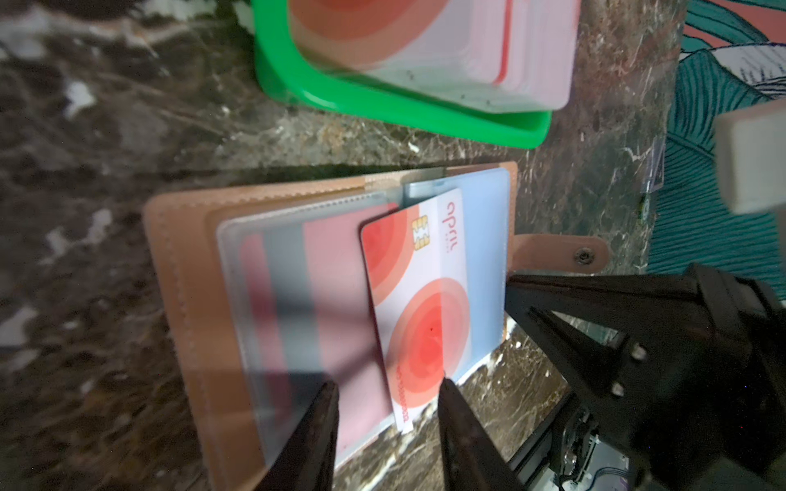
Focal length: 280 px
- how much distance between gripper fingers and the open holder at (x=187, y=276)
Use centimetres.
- ~7.0 centimetres
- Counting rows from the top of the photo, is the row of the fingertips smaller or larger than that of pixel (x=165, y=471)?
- smaller
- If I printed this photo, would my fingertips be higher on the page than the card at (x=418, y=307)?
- no
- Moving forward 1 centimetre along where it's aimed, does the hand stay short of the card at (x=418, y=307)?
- yes
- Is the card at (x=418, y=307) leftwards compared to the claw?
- no
